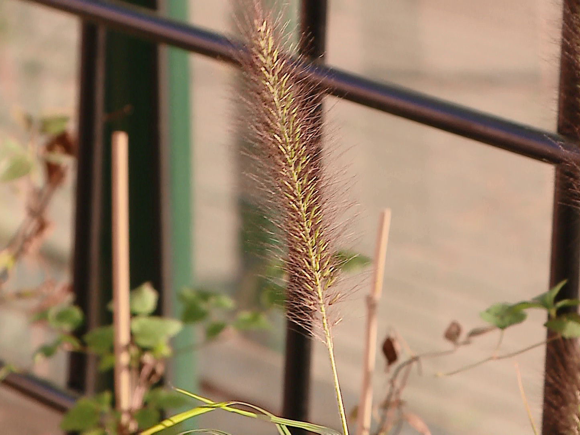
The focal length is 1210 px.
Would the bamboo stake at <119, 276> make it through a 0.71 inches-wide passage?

yes

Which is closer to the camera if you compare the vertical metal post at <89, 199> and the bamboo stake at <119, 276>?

the bamboo stake

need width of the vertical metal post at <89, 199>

around 0.5 inches

